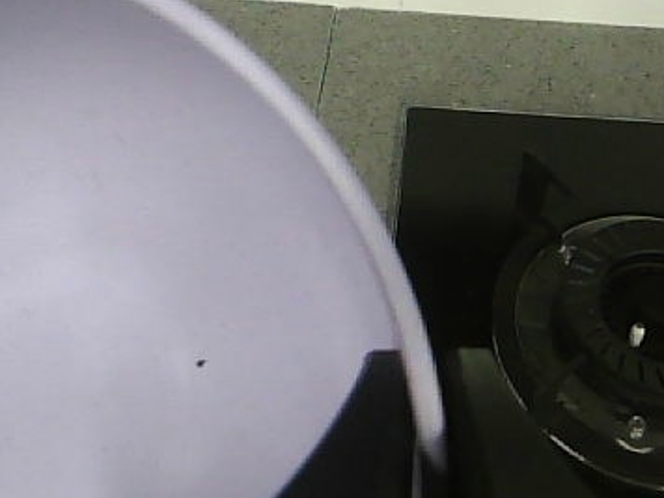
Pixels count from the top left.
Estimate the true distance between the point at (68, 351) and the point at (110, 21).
6.4 centimetres

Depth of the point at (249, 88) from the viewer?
13.7 centimetres

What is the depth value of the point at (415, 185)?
56.3 centimetres

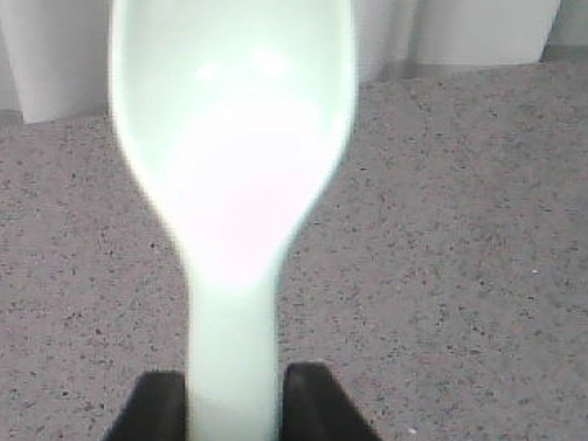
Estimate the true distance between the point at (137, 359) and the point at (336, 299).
13.4 centimetres

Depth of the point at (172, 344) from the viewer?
50.9 centimetres

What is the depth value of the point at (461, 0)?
67.7 centimetres

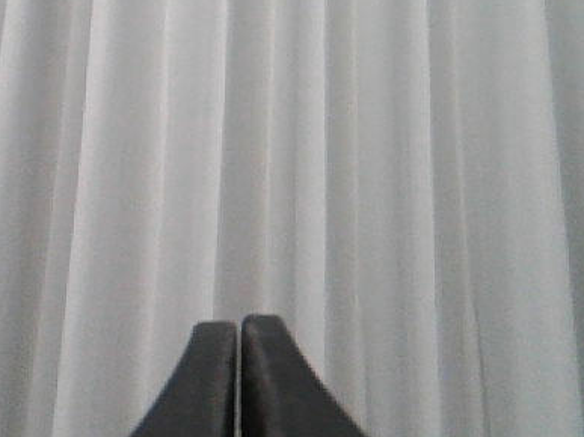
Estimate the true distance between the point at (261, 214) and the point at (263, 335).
79.8 centimetres

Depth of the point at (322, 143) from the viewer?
92.7 centimetres

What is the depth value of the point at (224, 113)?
97.0 centimetres

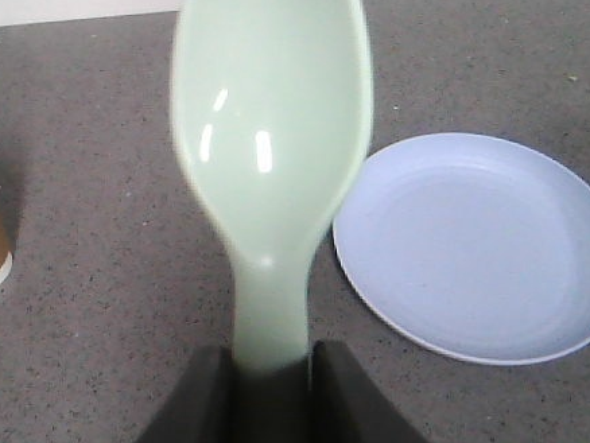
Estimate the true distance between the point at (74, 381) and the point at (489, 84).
48.1 centimetres

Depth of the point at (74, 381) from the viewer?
46.7 centimetres

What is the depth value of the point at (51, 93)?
66.0 centimetres

